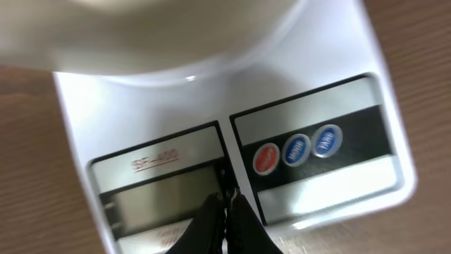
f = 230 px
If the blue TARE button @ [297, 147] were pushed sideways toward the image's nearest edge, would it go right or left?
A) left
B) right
B) right
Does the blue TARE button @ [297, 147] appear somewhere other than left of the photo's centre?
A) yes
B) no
A) yes
